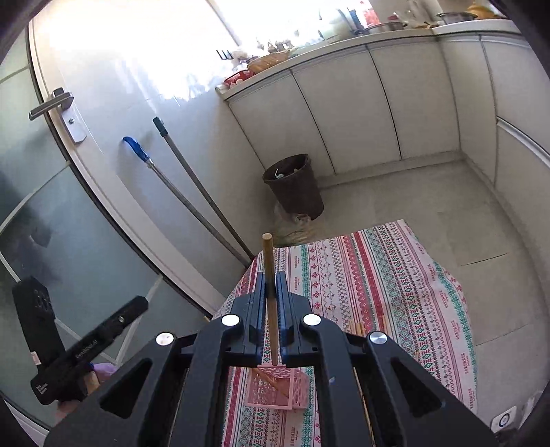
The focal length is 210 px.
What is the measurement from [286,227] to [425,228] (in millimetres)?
662

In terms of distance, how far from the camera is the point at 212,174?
85.6 centimetres

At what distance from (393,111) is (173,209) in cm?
107.3

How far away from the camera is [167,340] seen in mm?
61

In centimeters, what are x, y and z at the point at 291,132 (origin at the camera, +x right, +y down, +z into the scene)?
(10.8, -50.9, 105.3)

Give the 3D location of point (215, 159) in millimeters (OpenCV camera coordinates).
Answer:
(-250, -304, 894)

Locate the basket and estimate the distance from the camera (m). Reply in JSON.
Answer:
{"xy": [279, 393], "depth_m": 0.297}

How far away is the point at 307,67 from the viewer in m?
0.78

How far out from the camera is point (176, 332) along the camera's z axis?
0.47 metres

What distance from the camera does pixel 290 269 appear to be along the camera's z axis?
54.5 centimetres

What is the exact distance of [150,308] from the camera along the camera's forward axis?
420mm

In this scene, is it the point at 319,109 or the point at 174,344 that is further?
the point at 319,109

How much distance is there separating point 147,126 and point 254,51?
1193mm

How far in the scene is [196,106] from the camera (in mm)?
818

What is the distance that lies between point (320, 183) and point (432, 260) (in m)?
0.94

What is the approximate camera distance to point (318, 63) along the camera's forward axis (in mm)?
756

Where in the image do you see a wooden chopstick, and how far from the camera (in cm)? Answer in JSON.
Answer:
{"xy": [270, 275], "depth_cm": 11.8}

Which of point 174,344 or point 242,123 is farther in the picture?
point 242,123

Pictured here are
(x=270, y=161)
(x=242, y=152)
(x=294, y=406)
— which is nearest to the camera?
(x=294, y=406)
